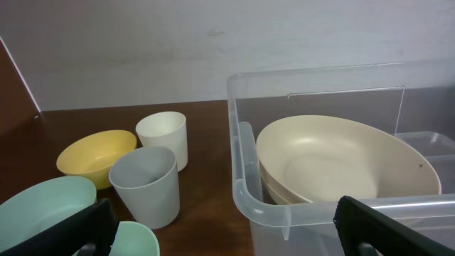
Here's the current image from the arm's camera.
- Do you disagree or agree: the gripper isn't to the right of the cup in the wrist camera image.
= disagree
- When listing objects in order starting from the image's left edge, does the cup come before or after the gripper?
= before
